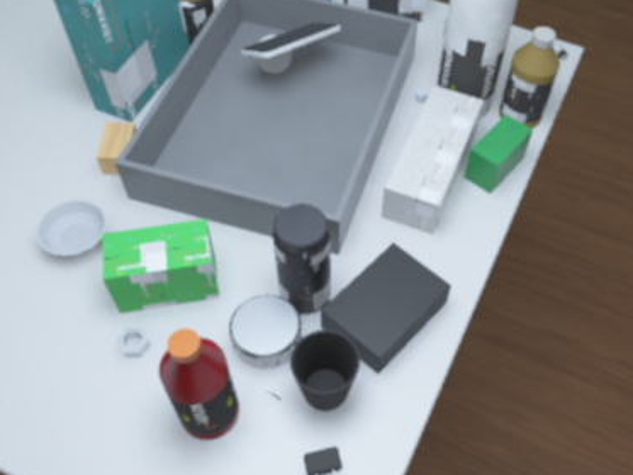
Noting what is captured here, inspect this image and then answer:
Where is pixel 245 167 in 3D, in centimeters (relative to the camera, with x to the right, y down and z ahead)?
(-9.9, -9.9, 102.6)

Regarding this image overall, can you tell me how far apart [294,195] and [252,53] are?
21.6 cm

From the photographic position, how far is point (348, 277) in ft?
3.024

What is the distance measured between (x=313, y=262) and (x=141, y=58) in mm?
452

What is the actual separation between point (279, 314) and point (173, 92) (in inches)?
14.84

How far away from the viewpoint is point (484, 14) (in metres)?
0.911

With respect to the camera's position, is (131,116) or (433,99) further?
(131,116)

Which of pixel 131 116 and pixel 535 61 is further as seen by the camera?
pixel 131 116

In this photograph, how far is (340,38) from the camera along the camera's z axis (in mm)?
1162

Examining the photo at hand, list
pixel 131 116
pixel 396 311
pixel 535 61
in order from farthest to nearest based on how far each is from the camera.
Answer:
pixel 131 116 > pixel 535 61 > pixel 396 311

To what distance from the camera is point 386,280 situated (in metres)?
0.865

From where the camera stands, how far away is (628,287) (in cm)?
190.7

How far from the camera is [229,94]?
1109 mm

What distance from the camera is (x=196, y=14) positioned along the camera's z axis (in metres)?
1.113

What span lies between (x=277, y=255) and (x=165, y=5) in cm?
46.8

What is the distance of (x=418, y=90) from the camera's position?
1.089m

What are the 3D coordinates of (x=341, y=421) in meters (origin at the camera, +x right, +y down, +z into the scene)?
(0.029, 0.209, 0.813)
